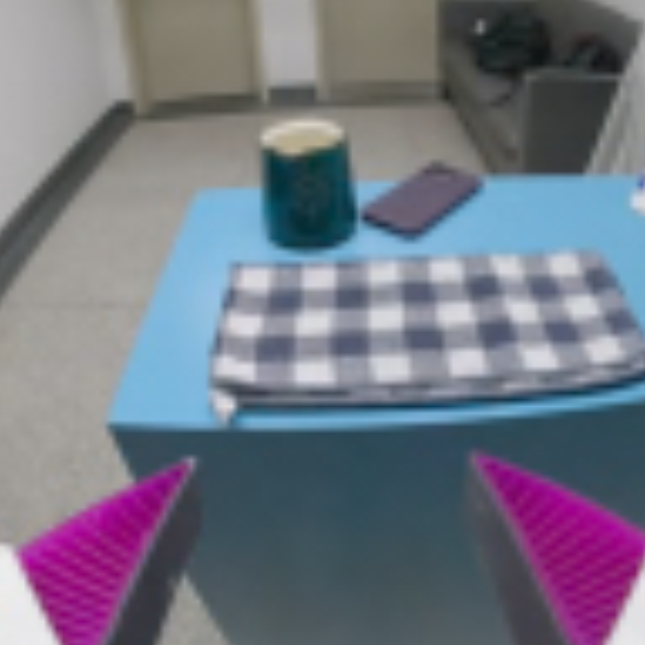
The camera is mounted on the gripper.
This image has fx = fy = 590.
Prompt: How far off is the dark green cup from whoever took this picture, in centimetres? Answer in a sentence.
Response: It's about 59.7 centimetres away.

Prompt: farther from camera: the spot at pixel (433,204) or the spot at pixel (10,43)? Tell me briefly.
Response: The spot at pixel (10,43), I'd say.

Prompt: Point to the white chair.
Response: There isn't a white chair in this view.

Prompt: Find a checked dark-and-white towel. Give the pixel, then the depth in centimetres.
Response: (426,325), 50.9 centimetres

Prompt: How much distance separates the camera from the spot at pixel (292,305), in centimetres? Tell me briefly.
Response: Close to 54.4 centimetres.

